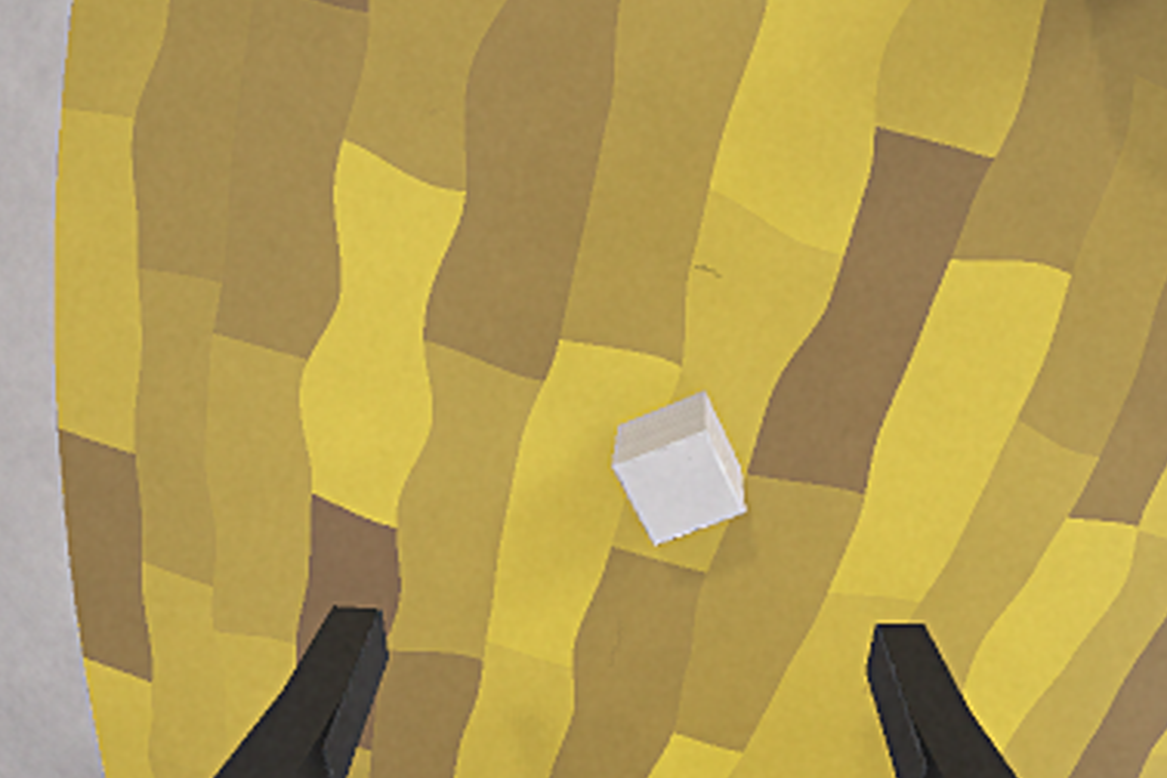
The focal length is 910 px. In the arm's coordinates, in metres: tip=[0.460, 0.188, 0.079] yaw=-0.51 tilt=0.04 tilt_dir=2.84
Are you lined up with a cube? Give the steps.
Cube: at (677, 467)
Going straight down, the gripper lands at: (644, 473)
Error right in the image ≈ 0.008 m
Error up in the image ≈ 0.014 m
Image right, in the arm's axes = (cos(yaw), sin(yaw)) = (cos(-0.51), sin(-0.51)) = (0.873, -0.488)
Image up, in the arm's axes = (-sin(yaw), cos(yaw)) = (0.488, 0.873)
Move = error right * image right + error up * image up = 0.008 * (0.873, -0.488) + 0.014 * (0.488, 0.873) = (0.014, 0.008) m
New position = tip + move = (0.460, 0.188) + (0.014, 0.008) = (0.474, 0.196) m
Length of the move = sqrt(0.014^2 + 0.008^2) = 0.016 m
Lined up (within 0.02 m)? 0.016 < 0.02, so yes
